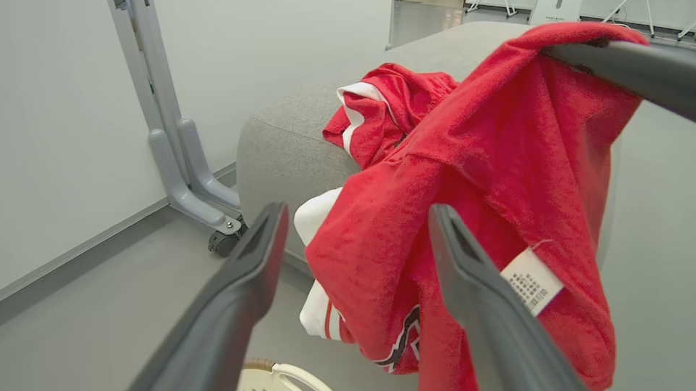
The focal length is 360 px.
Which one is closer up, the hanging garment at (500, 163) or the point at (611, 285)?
hanging garment at (500, 163)
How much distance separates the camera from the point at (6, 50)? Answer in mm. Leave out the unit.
489
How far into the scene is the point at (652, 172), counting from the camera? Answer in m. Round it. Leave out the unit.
1.07
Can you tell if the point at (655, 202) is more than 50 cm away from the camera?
yes
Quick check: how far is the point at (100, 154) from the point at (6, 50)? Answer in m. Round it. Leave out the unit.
0.21
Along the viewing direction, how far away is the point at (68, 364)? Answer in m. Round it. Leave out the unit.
0.55
